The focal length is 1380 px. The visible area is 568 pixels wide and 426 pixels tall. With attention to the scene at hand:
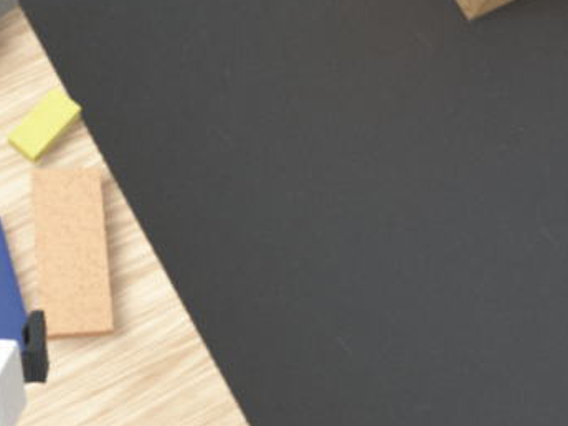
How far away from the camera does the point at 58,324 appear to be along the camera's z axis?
1.396 metres

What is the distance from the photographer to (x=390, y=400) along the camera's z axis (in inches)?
87.49

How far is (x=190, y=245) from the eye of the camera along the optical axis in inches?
88.33

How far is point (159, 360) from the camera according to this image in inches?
56.33

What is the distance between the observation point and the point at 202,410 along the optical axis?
1.423 meters

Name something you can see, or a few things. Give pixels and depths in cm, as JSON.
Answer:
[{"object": "box", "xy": [71, 253], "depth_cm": 142.1}]

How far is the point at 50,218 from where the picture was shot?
142.8 cm
